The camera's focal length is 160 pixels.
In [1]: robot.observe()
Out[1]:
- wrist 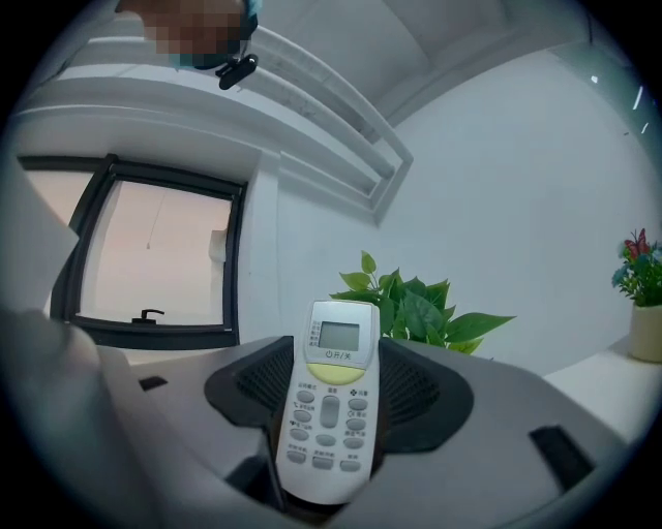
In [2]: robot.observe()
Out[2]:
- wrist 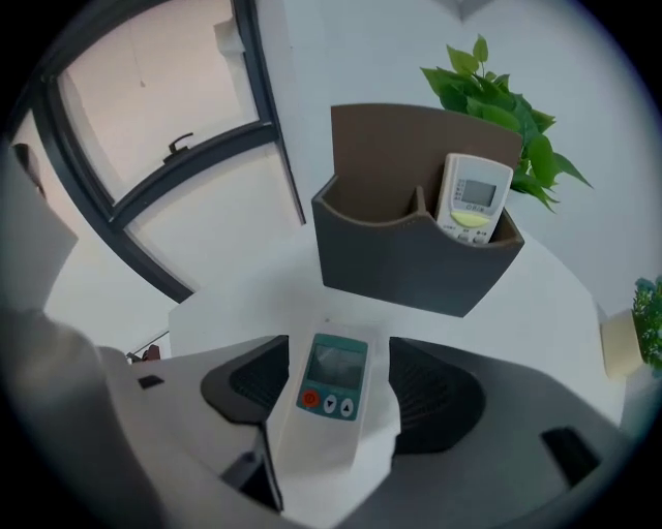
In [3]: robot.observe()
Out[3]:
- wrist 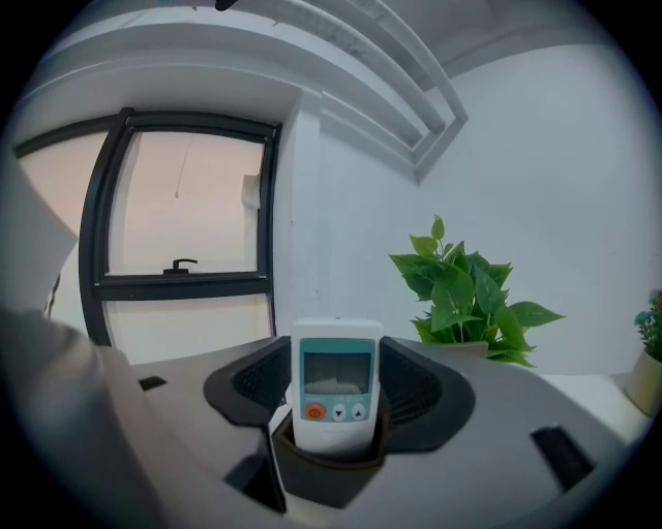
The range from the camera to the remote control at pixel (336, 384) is 8.1cm.
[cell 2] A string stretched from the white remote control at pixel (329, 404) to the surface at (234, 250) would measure 96.0cm.
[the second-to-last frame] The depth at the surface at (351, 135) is 10.9cm.
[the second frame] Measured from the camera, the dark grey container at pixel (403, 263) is 11.6cm away.
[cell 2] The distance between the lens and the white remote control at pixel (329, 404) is 9.5cm.
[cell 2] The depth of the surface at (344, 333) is 14.3cm.
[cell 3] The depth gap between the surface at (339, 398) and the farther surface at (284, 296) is 49.6cm.
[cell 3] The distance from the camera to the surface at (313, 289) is 54.6cm.
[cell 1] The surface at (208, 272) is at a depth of 67.7cm.
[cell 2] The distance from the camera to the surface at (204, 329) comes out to 15.9cm.
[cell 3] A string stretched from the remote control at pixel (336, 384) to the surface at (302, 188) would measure 55.9cm.
